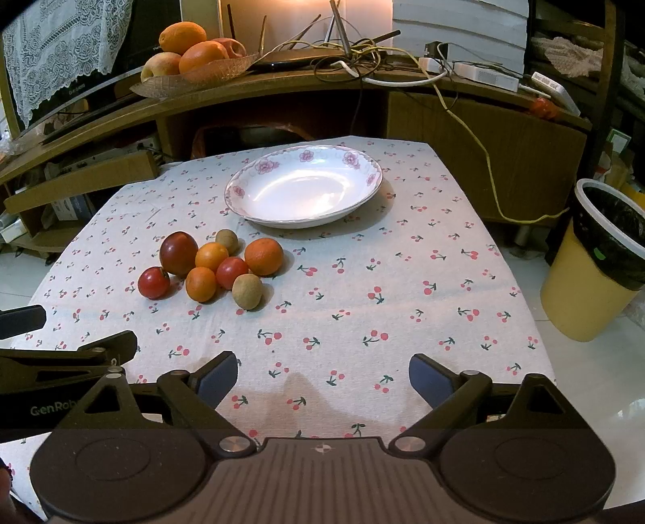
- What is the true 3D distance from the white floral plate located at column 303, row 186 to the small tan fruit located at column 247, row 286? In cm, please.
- Straight line: 18.4 centimeters.
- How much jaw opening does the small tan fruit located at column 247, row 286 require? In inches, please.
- Looks like 1.0 inches.
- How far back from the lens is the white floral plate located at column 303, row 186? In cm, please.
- Somewhere near 36.7 centimeters.
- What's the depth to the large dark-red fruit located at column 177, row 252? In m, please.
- It's 0.265 meters away.
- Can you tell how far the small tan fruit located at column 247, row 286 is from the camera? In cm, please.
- 23.8 centimeters from the camera.
